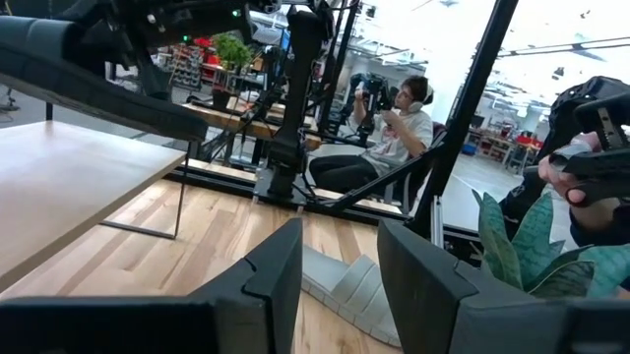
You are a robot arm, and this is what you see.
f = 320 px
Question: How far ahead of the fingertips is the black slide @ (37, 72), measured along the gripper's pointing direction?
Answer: 0.180 m.

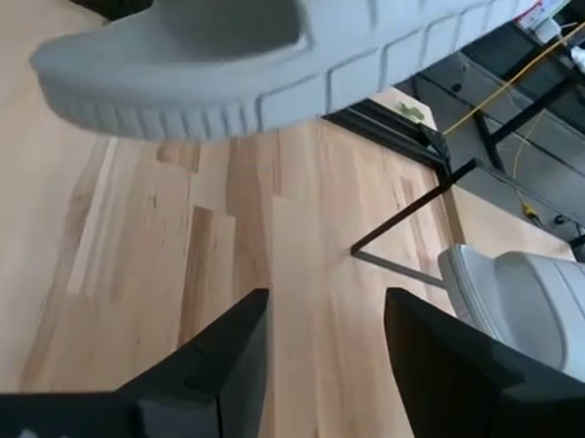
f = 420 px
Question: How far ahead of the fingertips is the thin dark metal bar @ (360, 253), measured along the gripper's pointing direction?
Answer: 0.372 m.

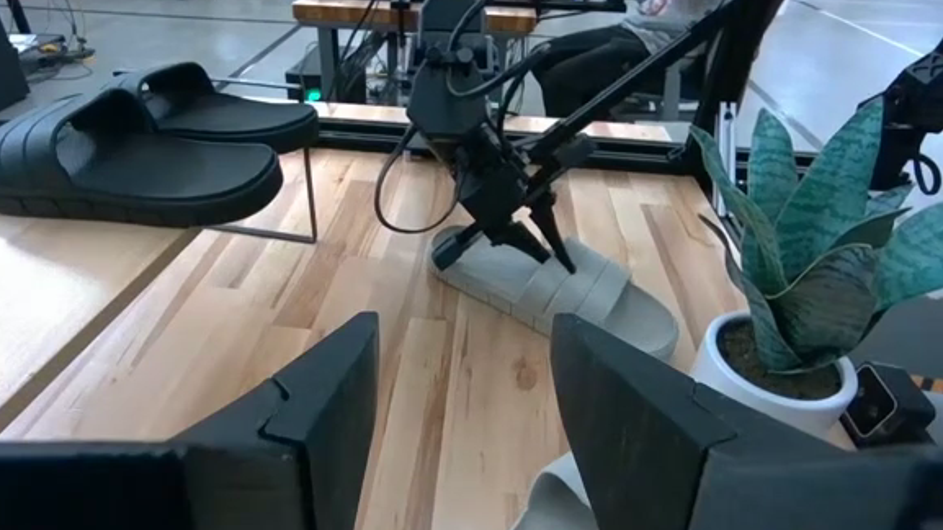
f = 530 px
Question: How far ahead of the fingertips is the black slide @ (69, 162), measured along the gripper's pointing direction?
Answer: 0.271 m.

